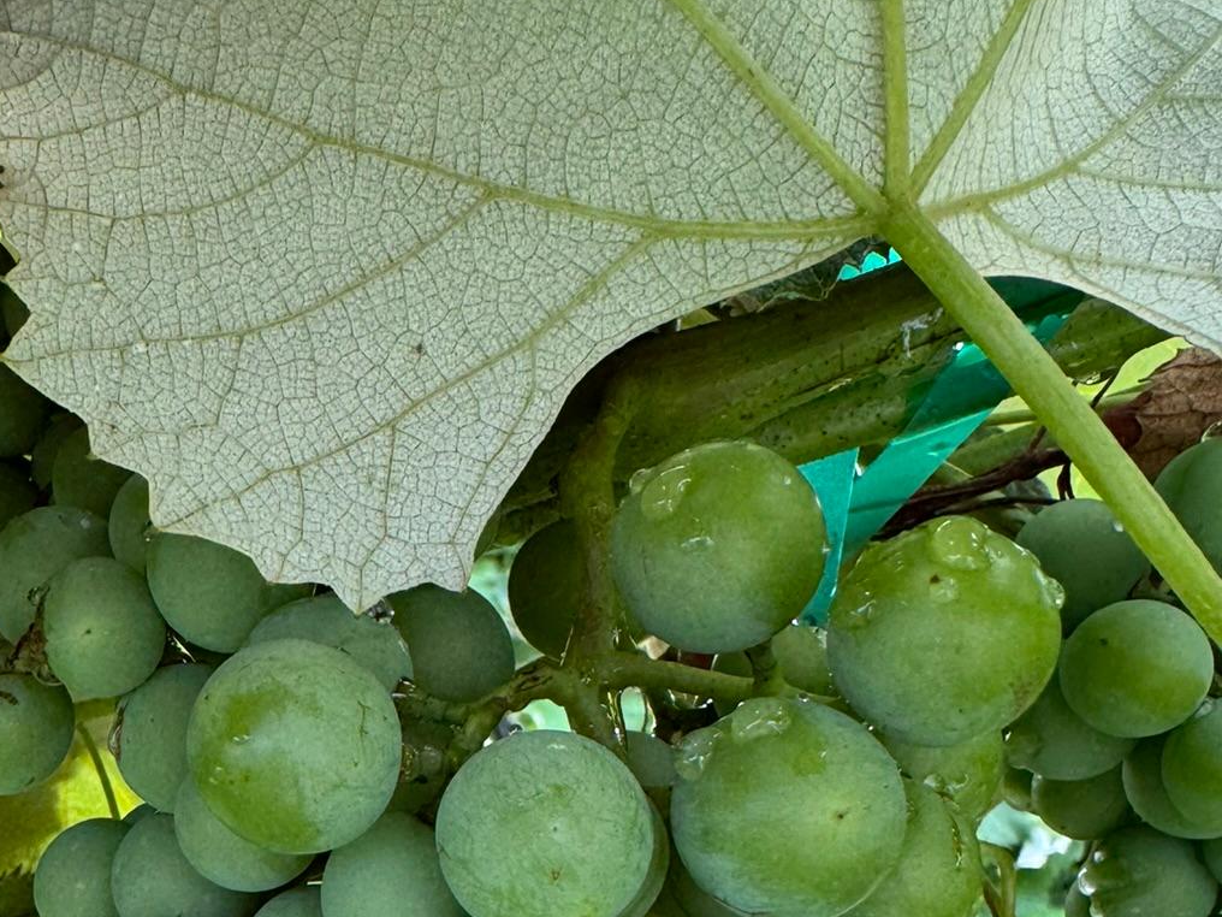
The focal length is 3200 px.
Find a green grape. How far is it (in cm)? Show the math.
Pixel: (784, 811)
Edge pixels: (676, 782), (897, 841)
Apparent size = √((897 - 676)² + (841 - 782)²) = 229 px
Physical size ≈ 1.6 cm
Distance = focal length × physical size / apparent size = 3200 × 1.6 / 229 = 22.4 cm
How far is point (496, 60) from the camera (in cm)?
22.3
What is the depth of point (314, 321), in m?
0.230
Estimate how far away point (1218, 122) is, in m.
0.230
